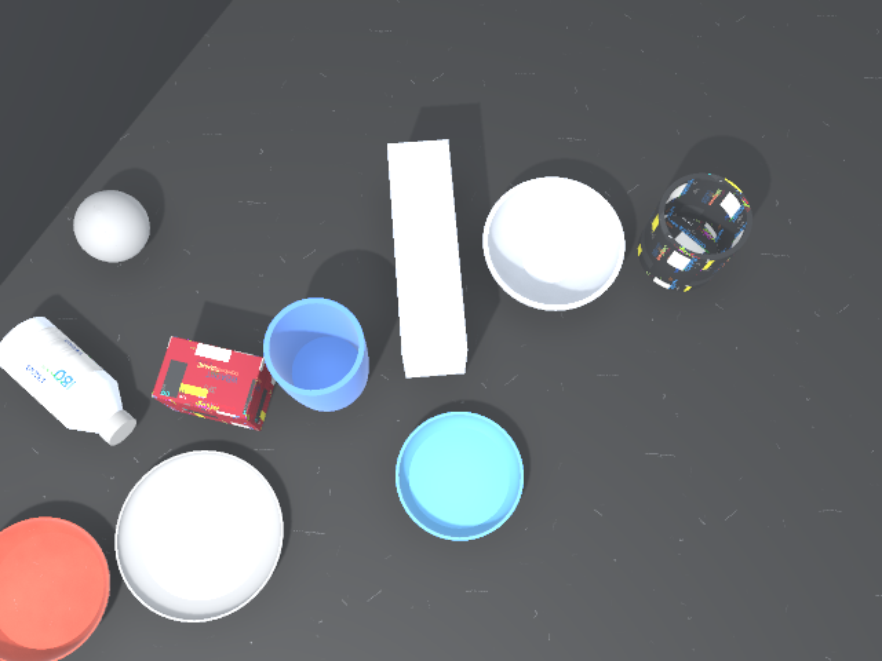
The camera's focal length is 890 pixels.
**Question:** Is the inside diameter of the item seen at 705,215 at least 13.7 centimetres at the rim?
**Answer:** no

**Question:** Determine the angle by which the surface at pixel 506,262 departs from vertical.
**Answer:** about 48 degrees

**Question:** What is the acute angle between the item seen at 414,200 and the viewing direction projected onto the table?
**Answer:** about 5 degrees

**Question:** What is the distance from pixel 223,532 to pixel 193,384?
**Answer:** about 13.6 centimetres

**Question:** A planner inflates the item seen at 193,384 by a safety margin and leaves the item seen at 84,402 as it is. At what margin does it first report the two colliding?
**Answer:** about 2.8 centimetres

